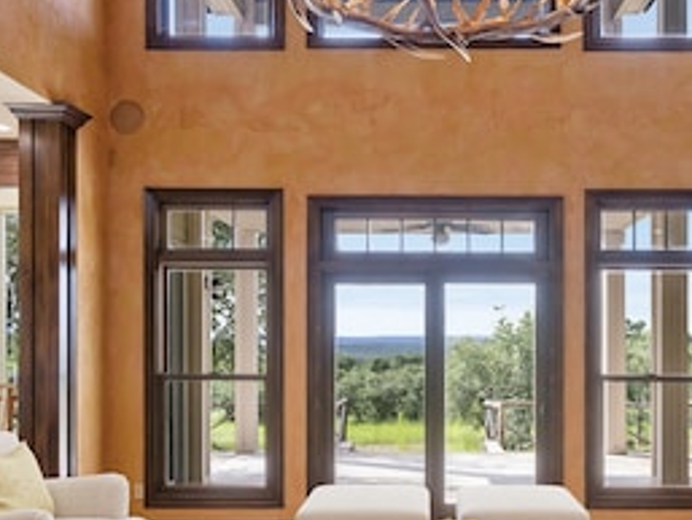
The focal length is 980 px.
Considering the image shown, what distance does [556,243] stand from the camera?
21.8 ft

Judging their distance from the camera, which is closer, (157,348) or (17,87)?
(17,87)

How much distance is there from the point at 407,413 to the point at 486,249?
1271 mm

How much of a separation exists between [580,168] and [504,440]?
6.39ft

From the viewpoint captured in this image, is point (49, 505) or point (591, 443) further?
point (591, 443)

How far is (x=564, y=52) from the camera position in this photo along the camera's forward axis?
666 cm

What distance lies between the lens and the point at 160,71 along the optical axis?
7.02 meters

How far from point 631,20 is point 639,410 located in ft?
8.94

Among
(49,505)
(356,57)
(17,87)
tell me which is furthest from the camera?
(356,57)

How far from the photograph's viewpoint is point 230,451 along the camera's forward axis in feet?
22.7

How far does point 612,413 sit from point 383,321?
1.72m

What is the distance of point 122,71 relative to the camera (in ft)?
23.1

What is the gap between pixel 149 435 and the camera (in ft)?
22.6

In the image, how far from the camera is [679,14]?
679cm

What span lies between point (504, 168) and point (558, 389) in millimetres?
1551

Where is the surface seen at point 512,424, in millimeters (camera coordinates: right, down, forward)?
(1173, 1150, 6720)

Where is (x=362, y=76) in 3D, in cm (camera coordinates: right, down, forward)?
(14, -123, 682)

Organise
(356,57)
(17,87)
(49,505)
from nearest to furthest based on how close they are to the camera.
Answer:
(49,505) < (17,87) < (356,57)

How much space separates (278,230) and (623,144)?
2.42 metres

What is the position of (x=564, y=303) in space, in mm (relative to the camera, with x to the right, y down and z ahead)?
(1502, 294, 6602)

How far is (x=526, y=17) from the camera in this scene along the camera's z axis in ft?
13.8

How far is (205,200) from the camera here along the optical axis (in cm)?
700
